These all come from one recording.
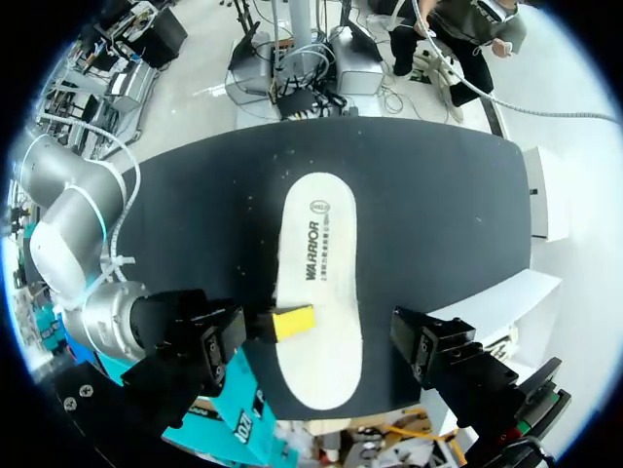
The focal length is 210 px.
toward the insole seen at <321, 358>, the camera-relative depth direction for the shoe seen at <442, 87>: closer
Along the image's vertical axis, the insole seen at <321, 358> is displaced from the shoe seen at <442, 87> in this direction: down.
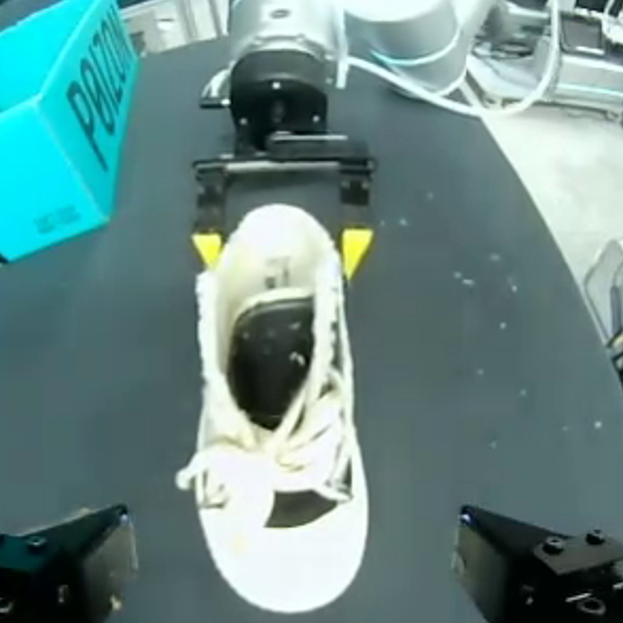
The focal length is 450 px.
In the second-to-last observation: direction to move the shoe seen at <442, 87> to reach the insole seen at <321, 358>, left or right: left
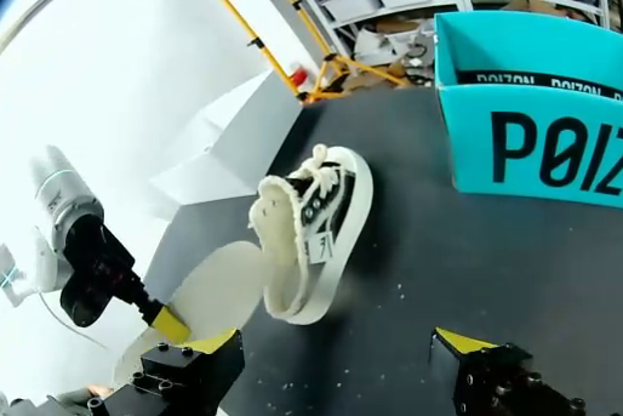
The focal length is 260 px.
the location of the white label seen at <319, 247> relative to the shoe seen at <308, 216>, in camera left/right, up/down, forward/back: 1.1 cm to the right, 3.3 cm down and 1.6 cm forward
